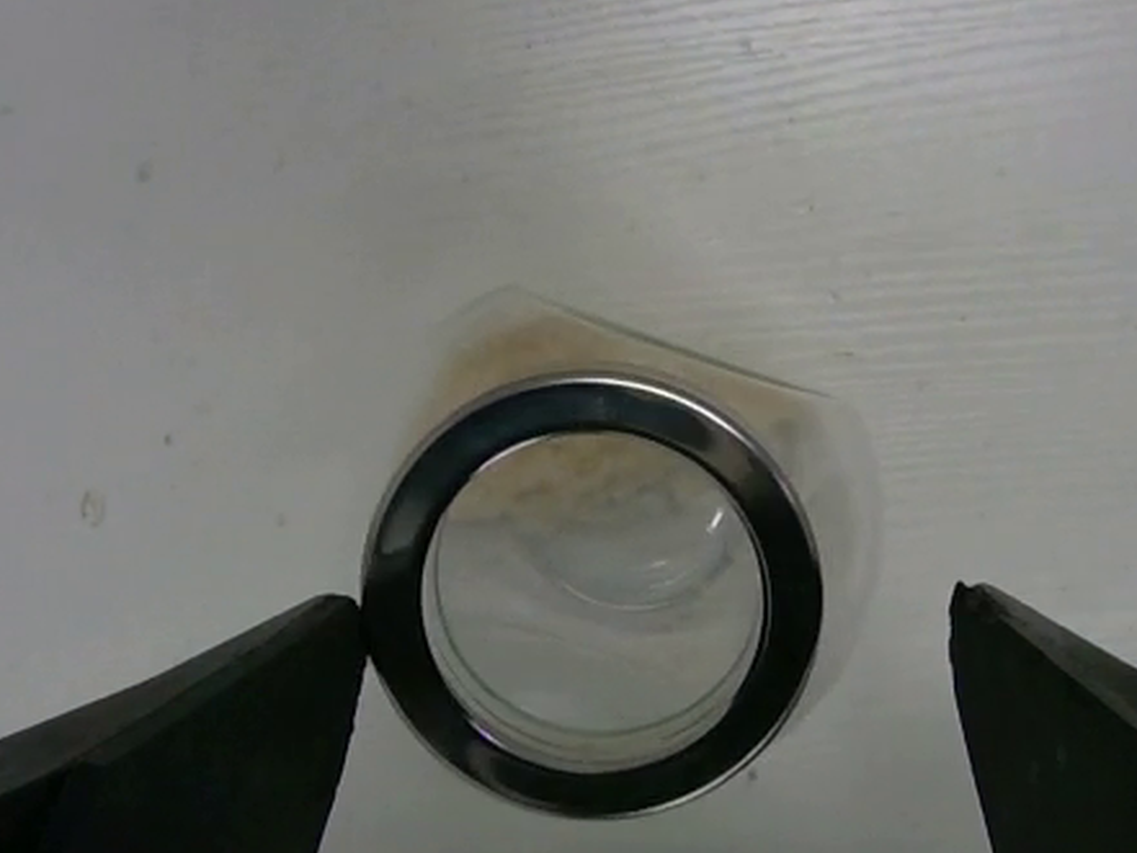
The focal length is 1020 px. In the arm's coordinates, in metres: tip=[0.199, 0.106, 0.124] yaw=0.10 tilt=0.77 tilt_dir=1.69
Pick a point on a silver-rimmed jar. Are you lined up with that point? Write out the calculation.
Silver-rimmed jar: pixel (620, 555)
Spot straight below the gripper: (677, 514)
Offset right in the picture ~ -0.015 m
Offset up in the picture ~ -0.011 m
Picture right, in the arm's axes = (cos(yaw), sin(yaw)) = (cos(0.10), sin(0.10)) = (0.995, 0.100)
Picture up, in the arm's axes = (-sin(yaw), cos(yaw)) = (-0.100, 0.995)
Move = offset right * picture right + offset up * picture up = -0.015 * (0.995, 0.100) + (-0.011) * (-0.100, 0.995) = (-0.014, -0.012) m
Goal = tip + move = (0.199, 0.106) + (-0.014, -0.012) = (0.185, 0.094) m
Length of the move = sqrt((-0.014)**2 + (-0.012)**2) = 0.018 m
Lined up (within 0.02 m)? 0.018 < 0.02, so yes
